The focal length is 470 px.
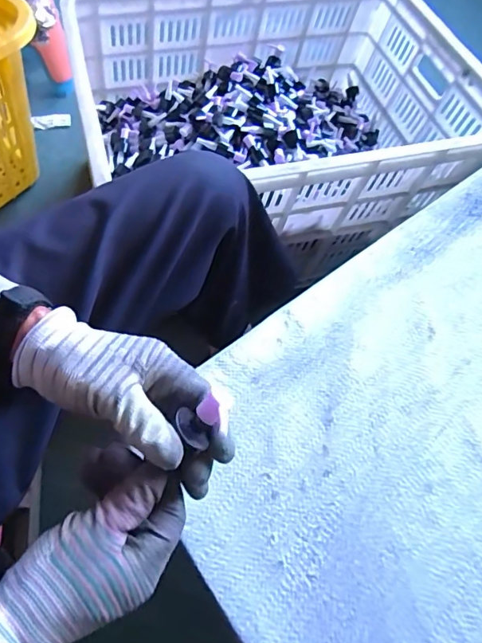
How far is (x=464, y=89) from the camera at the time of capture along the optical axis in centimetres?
81.0

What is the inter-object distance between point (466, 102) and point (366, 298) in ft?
1.73

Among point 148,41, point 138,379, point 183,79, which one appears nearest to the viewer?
point 138,379

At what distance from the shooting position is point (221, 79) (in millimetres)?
888

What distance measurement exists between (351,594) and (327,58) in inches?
40.74

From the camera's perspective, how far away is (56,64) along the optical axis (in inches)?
40.33

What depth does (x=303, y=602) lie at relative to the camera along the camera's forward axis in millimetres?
410

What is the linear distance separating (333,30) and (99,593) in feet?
3.46

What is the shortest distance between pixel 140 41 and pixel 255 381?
0.72m

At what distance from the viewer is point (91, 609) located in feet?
0.98

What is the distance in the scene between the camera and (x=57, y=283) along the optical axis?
435 millimetres

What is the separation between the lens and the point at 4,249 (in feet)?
1.37

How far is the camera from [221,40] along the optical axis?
87.8cm

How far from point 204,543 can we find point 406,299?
0.32 metres

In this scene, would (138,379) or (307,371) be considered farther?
(307,371)

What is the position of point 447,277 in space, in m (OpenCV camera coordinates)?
(0.230, -0.058, 0.561)

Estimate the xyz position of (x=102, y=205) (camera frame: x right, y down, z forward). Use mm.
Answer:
(-141, -119, 445)

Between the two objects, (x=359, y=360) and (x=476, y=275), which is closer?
(x=359, y=360)

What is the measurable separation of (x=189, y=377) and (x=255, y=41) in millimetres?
854

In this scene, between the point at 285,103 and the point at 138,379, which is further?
the point at 285,103

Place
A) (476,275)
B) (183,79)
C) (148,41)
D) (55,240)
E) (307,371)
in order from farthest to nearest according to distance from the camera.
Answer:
(183,79) > (148,41) > (476,275) > (307,371) > (55,240)

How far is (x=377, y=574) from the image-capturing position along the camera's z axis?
0.43 m

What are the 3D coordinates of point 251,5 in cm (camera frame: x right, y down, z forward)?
(2.1, -62.2, 82.8)
